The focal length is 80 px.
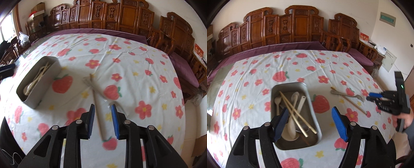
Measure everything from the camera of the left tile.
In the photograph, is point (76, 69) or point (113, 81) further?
point (76, 69)

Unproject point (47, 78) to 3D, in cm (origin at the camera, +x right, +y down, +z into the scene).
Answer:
(-18.7, -3.1, 21.9)

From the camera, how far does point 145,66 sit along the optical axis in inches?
12.07

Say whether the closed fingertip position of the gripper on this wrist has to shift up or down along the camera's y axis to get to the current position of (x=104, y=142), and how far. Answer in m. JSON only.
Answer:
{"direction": "down", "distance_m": 0.092}

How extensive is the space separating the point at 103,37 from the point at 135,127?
0.564 meters

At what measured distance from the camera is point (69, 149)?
41 millimetres

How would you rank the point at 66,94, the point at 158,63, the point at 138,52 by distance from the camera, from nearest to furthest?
the point at 66,94 < the point at 158,63 < the point at 138,52

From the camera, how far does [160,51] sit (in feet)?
1.367

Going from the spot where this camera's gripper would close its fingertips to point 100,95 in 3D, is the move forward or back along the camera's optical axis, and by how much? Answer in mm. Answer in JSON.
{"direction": "forward", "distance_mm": 95}

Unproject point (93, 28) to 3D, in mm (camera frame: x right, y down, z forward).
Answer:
(-155, -944, 1010)

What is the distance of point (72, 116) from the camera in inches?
7.40

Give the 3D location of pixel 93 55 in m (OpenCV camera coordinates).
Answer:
(-0.044, -0.141, 0.336)

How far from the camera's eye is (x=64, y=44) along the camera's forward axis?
426 mm

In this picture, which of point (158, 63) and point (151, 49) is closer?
point (158, 63)

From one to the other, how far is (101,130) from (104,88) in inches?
4.69

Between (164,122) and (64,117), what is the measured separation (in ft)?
0.956

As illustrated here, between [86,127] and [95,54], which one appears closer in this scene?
[86,127]

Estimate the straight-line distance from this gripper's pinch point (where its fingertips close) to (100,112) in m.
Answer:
0.074

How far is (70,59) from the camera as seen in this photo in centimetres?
32.1

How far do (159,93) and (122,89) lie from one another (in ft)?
0.465

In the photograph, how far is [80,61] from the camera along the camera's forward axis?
0.312 m

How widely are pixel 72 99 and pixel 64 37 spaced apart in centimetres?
62.3

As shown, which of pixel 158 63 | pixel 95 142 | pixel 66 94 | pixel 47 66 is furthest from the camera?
pixel 158 63

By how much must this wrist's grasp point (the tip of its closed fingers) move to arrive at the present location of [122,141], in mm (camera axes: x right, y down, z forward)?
(45, 92, 26)

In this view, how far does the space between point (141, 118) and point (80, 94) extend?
0.612 feet

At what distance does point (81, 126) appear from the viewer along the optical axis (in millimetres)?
73

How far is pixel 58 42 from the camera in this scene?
1.514 ft
